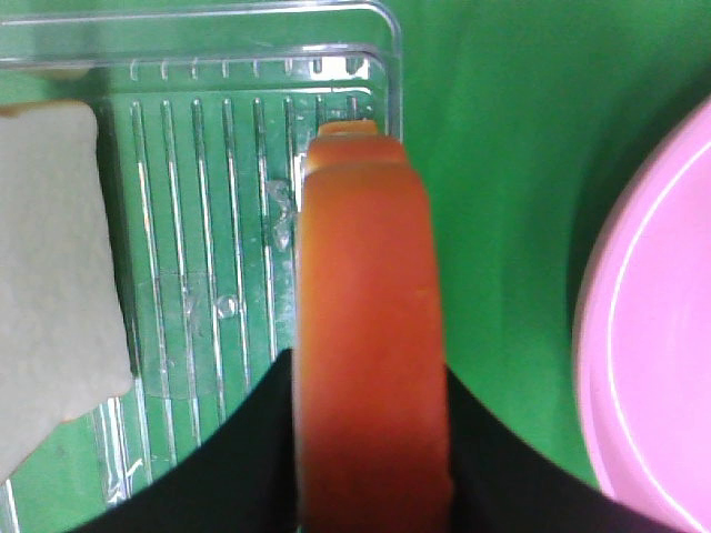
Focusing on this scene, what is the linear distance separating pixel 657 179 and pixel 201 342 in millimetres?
169

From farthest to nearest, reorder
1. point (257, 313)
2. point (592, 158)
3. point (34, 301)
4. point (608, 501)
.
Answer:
point (257, 313) > point (592, 158) > point (34, 301) > point (608, 501)

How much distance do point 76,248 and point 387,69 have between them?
0.120 meters

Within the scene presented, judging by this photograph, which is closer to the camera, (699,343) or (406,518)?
(406,518)

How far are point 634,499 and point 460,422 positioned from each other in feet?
0.477

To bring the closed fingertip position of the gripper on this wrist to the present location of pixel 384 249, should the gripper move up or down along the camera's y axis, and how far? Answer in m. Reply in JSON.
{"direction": "up", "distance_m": 0.031}

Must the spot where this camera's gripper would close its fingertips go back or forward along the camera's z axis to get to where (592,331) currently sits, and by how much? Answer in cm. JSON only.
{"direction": "forward", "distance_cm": 5.6}

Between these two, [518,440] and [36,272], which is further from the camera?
[36,272]

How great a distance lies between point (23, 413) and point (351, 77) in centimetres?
14.6

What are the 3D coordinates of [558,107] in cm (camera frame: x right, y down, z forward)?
(7.0, -4.6, 18.7)

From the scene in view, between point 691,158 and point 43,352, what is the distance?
0.683 ft

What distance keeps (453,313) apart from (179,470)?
14.6 centimetres

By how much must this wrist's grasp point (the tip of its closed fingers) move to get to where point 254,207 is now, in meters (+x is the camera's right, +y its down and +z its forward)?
(-0.036, -0.045, 0.082)

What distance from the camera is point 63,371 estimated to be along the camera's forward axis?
0.178 metres

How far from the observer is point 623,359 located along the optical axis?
188 mm

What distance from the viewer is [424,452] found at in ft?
0.234

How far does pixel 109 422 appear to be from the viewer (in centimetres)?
22.5

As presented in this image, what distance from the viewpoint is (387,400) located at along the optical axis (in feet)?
0.235

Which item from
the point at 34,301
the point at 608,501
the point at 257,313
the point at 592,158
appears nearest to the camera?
the point at 608,501

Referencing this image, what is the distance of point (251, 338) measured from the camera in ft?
0.701

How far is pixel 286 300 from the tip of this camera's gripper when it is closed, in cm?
9.3

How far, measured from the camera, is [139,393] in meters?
0.222

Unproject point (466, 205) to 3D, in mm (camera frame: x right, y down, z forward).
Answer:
(40, -13, 197)

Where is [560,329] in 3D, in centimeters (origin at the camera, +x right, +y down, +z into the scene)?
(7.6, 3.2, 20.3)

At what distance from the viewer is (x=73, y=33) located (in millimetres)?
194

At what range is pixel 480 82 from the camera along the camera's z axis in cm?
18.8

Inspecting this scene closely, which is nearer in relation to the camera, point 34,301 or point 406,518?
point 406,518
